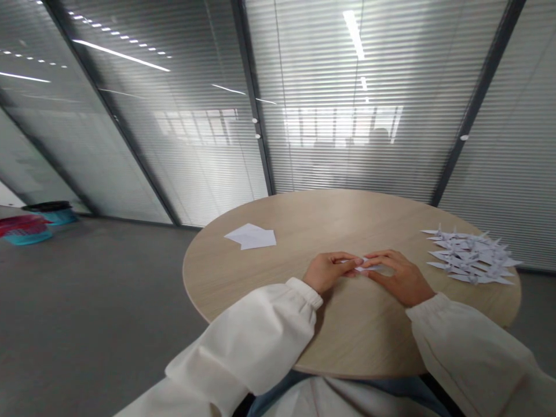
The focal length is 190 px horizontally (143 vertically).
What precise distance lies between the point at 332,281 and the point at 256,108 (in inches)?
48.82

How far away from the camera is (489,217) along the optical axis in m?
0.811

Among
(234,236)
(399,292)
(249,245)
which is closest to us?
(399,292)

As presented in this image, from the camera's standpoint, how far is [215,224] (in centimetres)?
66.1

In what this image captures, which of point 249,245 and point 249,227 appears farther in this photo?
point 249,227

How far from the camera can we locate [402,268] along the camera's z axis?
250 millimetres

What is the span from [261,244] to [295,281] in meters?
0.231

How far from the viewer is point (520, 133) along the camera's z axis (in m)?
0.637

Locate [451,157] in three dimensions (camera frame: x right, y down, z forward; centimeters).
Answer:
(90.4, -36.2, 78.8)

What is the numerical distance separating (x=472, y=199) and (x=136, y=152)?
2469 millimetres

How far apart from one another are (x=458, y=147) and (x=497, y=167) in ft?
0.831

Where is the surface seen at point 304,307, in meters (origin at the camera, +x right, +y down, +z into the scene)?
(0.036, 0.178, 0.249)

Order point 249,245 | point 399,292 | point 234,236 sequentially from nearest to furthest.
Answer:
point 399,292 < point 249,245 < point 234,236

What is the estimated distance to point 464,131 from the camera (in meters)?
0.717

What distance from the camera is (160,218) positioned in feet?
7.689

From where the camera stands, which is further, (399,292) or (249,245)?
(249,245)

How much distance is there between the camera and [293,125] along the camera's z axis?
23.875 feet

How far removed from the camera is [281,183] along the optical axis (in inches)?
53.88

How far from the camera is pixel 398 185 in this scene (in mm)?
1388

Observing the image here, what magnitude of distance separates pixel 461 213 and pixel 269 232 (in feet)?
3.649

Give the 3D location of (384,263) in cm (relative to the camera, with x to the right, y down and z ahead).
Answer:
(17.7, 12.4, 27.8)

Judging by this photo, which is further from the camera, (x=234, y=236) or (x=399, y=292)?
(x=234, y=236)

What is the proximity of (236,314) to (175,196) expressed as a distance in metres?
2.020
